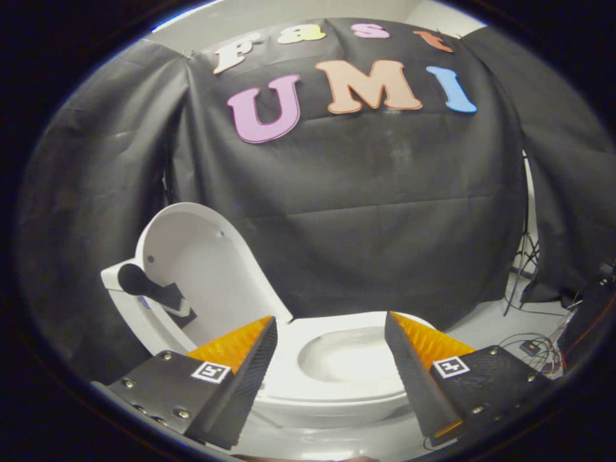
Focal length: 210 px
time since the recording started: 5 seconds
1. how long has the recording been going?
5 seconds
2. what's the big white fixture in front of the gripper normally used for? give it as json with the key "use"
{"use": "going to the bathroom and flushing away waste"}
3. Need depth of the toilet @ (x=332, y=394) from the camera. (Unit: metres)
0.25 m or so.
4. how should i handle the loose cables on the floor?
go around them, don't snag or pull
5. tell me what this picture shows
a two-fingered gripper with orange and black fingers faces a white toilet with its lid up, in front of black cloth with colorful letters on it.
